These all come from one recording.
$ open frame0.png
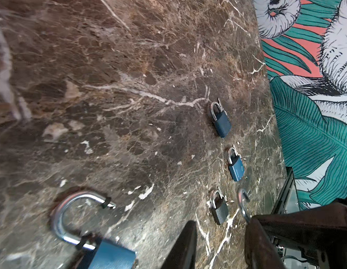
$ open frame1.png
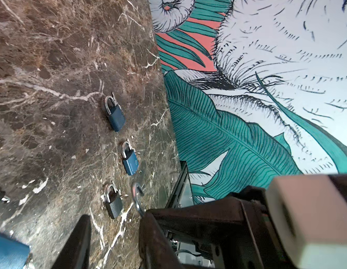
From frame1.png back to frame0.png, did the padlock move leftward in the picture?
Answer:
no
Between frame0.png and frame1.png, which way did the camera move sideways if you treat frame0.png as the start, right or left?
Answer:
right
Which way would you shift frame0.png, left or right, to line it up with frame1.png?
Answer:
left
